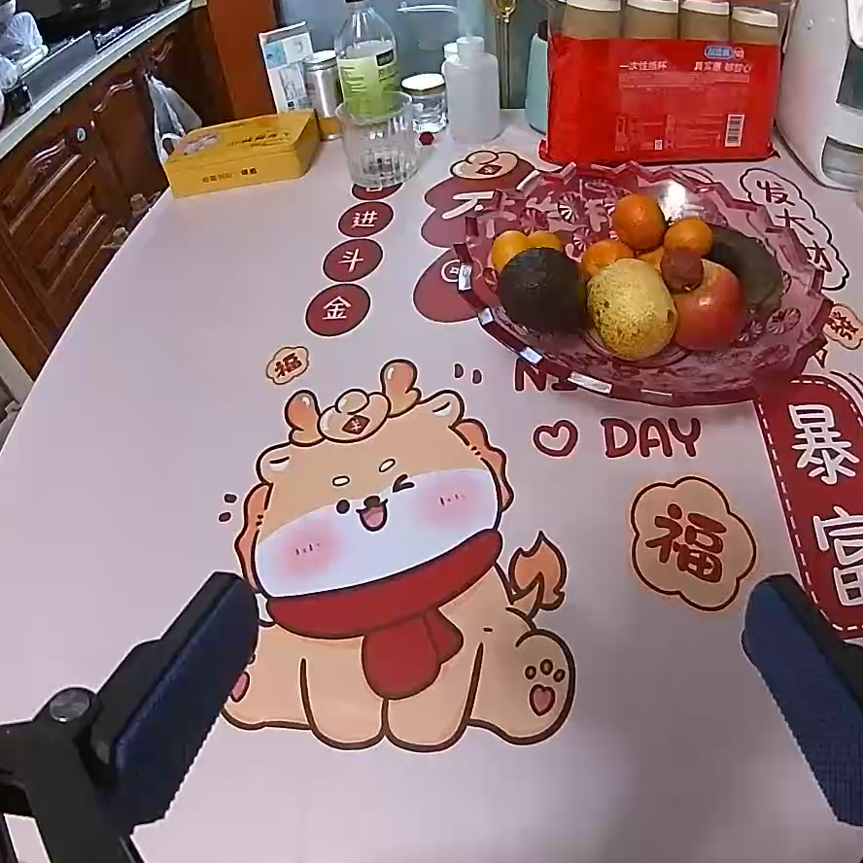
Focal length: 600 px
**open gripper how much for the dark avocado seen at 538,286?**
Around 2.3 inches, I'd say.

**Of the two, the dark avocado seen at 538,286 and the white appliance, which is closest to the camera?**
It looks like the dark avocado is nearer.

